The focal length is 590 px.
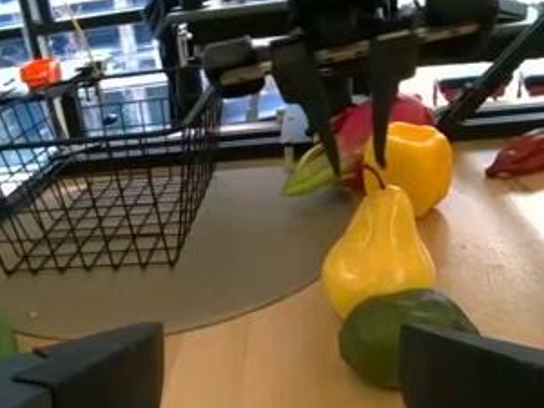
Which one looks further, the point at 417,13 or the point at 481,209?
the point at 481,209

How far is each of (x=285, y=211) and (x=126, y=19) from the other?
2976 mm

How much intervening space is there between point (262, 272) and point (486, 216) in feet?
0.742

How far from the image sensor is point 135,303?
0.462 meters

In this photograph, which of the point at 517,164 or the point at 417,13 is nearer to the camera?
the point at 417,13

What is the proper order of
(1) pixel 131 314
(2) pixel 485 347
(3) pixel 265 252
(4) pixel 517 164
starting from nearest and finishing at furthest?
(2) pixel 485 347, (1) pixel 131 314, (3) pixel 265 252, (4) pixel 517 164

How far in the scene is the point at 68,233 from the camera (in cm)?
62.9

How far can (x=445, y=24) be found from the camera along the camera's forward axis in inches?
15.52

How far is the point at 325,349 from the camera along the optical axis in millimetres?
386

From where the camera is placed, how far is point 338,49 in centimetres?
40.3

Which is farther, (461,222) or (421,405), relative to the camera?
(461,222)

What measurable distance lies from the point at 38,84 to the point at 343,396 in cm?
228.3

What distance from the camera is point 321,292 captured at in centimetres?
45.9

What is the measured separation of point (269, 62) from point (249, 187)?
306mm

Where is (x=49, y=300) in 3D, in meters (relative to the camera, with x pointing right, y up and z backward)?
(-0.190, -0.082, -0.484)

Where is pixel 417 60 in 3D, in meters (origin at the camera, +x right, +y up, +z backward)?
(0.096, 0.094, -0.406)

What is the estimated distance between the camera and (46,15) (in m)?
3.267

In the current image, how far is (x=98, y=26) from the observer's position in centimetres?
329.6

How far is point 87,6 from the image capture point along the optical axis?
327.3cm

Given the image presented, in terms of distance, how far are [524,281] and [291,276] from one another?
0.177 meters

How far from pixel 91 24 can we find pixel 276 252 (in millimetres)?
3116

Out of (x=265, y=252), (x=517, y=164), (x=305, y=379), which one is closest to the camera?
(x=305, y=379)

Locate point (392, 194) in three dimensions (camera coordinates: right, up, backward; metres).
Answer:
(0.087, 0.006, -0.434)
